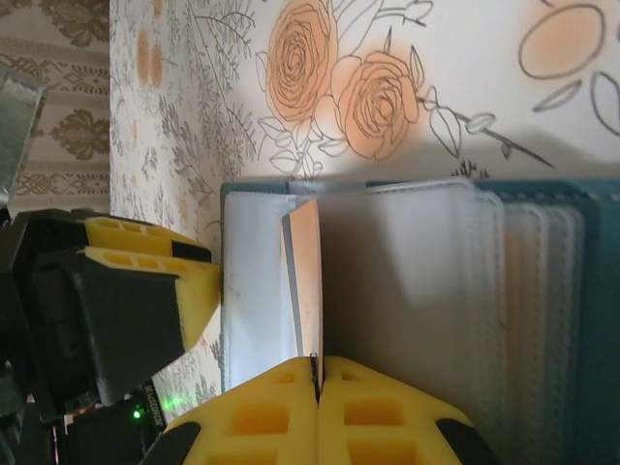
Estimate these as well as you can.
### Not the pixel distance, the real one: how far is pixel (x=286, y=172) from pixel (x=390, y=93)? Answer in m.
0.05 m

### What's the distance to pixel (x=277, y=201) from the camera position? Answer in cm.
13 cm

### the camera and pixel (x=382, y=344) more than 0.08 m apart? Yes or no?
Yes

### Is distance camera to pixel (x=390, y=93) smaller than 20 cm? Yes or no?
Yes

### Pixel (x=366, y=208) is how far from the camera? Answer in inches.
4 in

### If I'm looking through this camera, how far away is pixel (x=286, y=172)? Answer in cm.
13 cm

